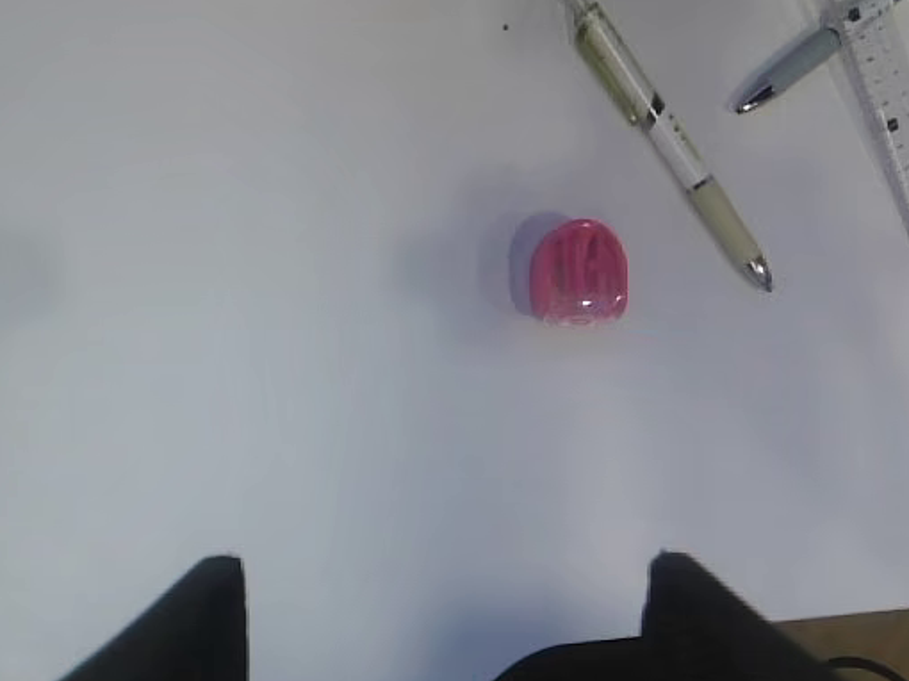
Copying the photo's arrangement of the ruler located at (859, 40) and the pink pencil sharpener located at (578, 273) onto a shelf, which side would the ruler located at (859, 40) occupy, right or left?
Right.
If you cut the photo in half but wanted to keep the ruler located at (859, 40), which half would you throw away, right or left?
Left.
